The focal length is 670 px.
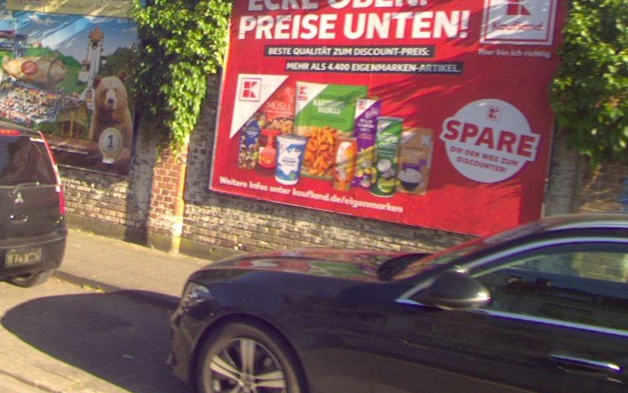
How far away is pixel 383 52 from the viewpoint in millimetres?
7245

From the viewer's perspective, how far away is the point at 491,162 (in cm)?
694

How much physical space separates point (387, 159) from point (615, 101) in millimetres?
2089

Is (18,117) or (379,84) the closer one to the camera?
(379,84)

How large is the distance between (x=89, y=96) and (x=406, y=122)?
13.9 ft

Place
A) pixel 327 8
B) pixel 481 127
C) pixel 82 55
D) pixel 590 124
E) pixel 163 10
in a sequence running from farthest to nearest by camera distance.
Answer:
pixel 82 55, pixel 163 10, pixel 327 8, pixel 481 127, pixel 590 124

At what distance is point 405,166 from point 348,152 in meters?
0.62

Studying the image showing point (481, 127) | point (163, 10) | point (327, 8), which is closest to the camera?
point (481, 127)

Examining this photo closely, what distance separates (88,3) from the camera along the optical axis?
8.62m

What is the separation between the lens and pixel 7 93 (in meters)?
9.21

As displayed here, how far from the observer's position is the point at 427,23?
711 cm

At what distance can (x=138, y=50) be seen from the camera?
8247 mm

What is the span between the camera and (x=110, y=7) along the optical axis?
849 centimetres

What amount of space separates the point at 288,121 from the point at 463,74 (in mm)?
1906

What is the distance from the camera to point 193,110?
314 inches

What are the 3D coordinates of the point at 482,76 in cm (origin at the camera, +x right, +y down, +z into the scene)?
(161, -115, 694)

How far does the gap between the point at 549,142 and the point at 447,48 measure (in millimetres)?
1295

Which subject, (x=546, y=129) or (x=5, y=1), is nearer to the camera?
(x=546, y=129)

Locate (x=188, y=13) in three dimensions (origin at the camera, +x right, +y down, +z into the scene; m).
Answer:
(-1.52, -2.14, 7.94)

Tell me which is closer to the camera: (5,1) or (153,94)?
(153,94)

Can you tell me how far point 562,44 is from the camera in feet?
21.9

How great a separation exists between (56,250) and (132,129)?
3.03 m

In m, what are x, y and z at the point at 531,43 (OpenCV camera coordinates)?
(2.02, -1.41, 6.78)
